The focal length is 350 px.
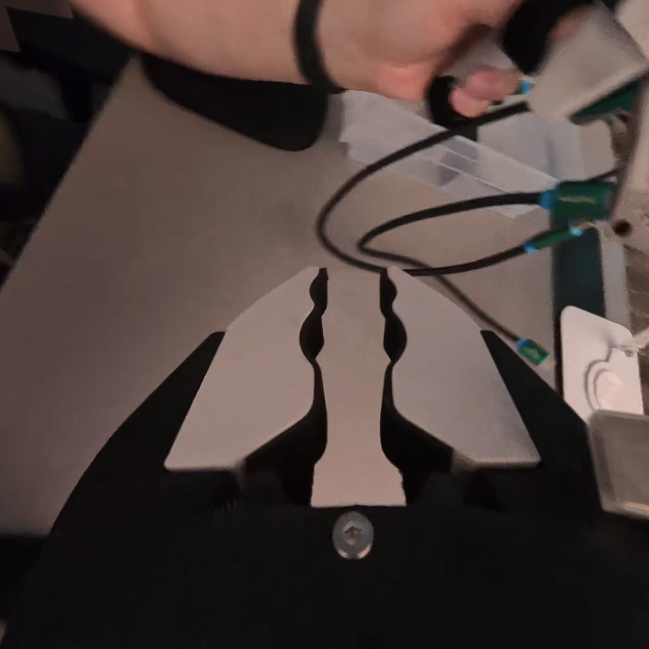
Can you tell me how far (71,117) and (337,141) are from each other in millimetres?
429

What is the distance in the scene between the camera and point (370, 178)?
0.41m

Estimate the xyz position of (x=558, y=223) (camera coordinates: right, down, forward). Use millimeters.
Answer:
(375, -163, 504)

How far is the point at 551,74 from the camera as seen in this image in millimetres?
140

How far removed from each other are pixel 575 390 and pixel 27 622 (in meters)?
0.55

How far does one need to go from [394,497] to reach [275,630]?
0.34 metres

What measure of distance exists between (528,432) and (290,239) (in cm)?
32.1

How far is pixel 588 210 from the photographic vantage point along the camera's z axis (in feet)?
0.53

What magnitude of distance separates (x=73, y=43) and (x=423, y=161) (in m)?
0.44

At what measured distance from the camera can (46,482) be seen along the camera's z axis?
0.898ft

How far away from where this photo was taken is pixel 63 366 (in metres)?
0.29

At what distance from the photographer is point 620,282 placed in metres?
0.53

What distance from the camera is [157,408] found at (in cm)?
8.0

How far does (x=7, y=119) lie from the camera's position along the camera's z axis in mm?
398

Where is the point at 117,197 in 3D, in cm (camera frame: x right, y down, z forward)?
(-17.7, -11.4, 31.5)

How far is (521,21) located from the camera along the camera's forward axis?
0.13 m

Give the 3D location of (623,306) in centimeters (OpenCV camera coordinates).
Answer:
(49.5, -3.2, 52.3)

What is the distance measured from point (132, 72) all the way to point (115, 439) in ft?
1.30
